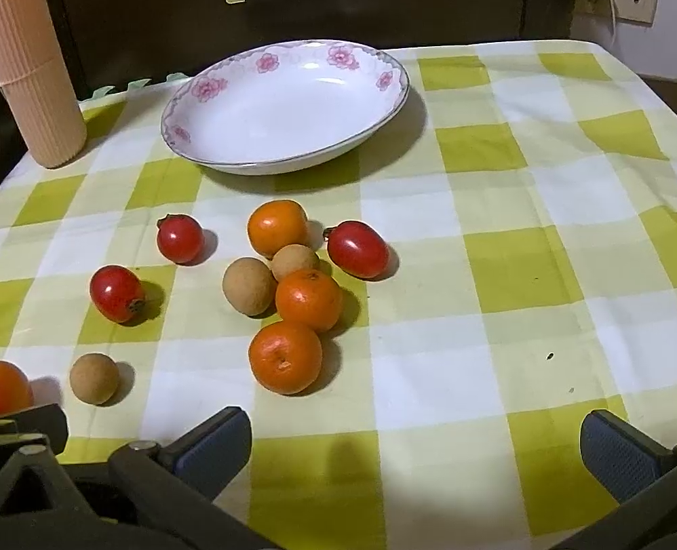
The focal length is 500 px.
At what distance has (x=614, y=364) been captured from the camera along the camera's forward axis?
21.3 centimetres

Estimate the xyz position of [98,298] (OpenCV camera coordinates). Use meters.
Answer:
(-0.134, 0.011, 0.257)

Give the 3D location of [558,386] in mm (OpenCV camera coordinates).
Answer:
(100, 51, 212)

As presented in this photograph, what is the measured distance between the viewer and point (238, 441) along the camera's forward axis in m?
0.124

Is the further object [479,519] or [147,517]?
[479,519]

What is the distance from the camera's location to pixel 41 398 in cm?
23.9

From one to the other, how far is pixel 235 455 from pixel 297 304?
119 millimetres

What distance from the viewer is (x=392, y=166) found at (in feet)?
1.099

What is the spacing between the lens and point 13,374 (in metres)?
0.216

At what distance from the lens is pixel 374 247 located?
0.261 meters

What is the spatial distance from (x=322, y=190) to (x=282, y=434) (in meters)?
0.167

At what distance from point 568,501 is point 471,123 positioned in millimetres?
279

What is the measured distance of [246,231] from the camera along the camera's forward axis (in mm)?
310

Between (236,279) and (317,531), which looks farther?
(236,279)

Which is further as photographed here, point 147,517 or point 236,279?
point 236,279

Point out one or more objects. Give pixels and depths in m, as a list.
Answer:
- fruits (289, 293): 0.240 m
- flowered dish (286, 107): 0.391 m
- checked cloth (547, 260): 0.263 m

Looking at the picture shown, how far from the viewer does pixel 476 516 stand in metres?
0.179

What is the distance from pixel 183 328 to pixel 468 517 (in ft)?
0.565
